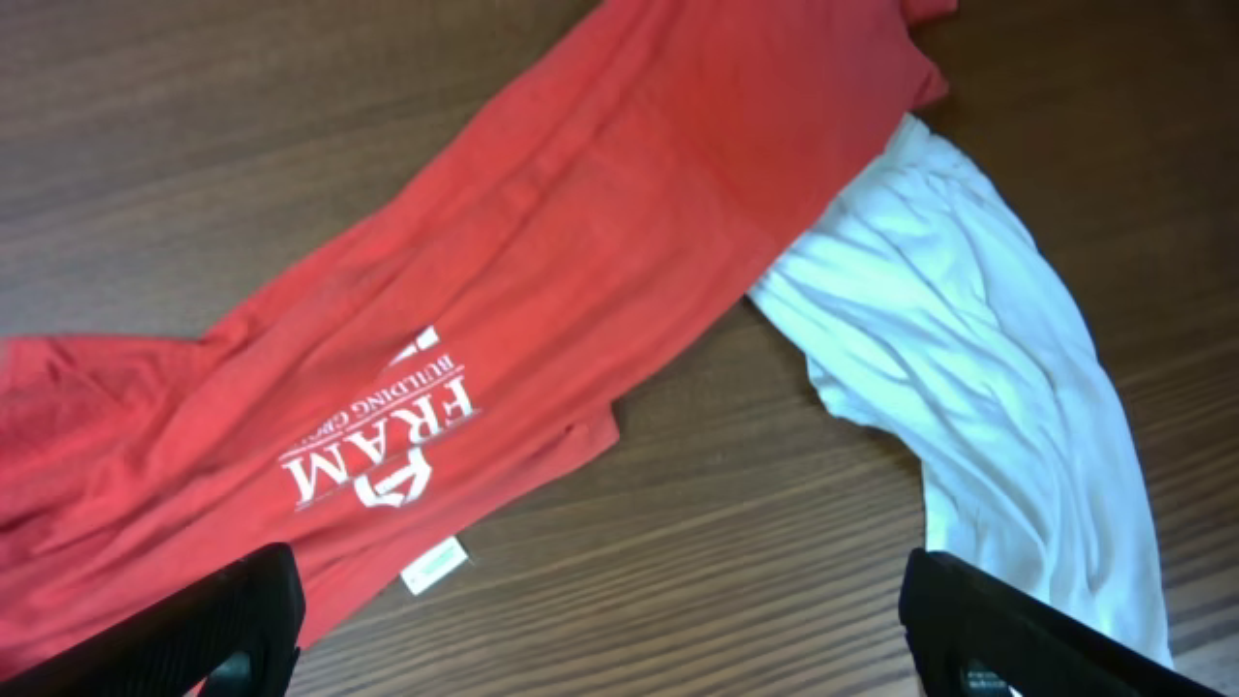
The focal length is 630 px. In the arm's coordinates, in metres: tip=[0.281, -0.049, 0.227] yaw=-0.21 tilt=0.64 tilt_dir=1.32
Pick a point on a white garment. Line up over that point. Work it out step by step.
White garment: pixel (968, 332)
Where the gripper would land: (599, 507)
Offset right in the picture ≈ 0.197 m
Offset up in the picture ≈ 0.094 m
Picture right, in the arm's axes = (cos(yaw), sin(yaw)) = (cos(-0.21), sin(-0.21)) = (0.978, -0.208)
Picture up, in the arm's axes = (-sin(yaw), cos(yaw)) = (0.208, 0.978)
Move = offset right * picture right + offset up * picture up = 0.197 * (0.978, -0.208) + 0.094 * (0.208, 0.978) = (0.212, 0.051) m
Target = tip + move = (0.281, -0.049) + (0.212, 0.051) = (0.493, 0.002) m
Distance to move = sqrt(0.212^2 + 0.051^2) = 0.218 m
Lined up to begin with (within 0.02 m)? 0.218 >= 0.02, so no
